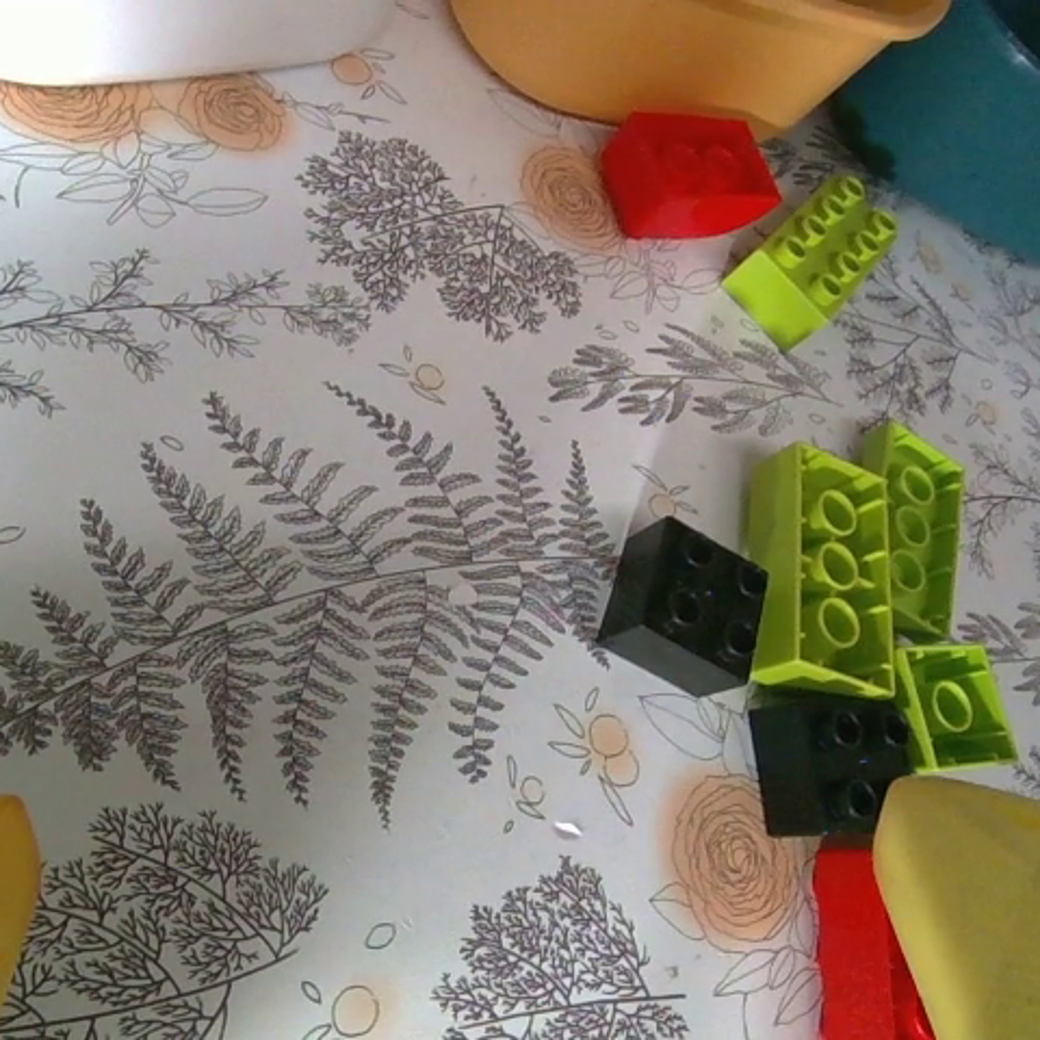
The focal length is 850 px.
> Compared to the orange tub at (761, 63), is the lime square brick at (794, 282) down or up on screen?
down
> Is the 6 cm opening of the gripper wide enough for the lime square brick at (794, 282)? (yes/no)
Yes.
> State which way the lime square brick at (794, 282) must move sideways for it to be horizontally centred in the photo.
left
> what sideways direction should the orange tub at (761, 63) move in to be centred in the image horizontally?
left
